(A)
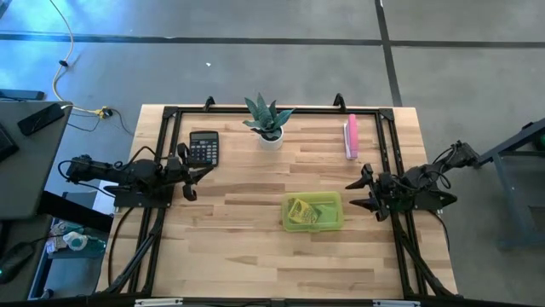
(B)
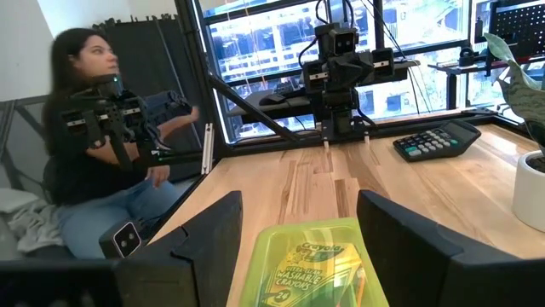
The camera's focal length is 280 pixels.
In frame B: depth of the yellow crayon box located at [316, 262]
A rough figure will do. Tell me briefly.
Looks like 34 cm.

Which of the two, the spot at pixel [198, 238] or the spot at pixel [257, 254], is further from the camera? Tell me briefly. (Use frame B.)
I'd go with the spot at pixel [257, 254].

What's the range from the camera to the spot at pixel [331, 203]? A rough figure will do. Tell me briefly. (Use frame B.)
Approximately 46 cm.

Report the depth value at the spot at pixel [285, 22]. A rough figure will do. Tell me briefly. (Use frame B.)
308 cm.

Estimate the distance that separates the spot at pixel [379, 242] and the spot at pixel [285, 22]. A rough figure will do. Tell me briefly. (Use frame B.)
Roughly 335 cm.

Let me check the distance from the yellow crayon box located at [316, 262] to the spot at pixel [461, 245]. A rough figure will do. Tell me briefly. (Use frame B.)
30 cm

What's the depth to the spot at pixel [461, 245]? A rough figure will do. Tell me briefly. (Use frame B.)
It's about 6 cm away.

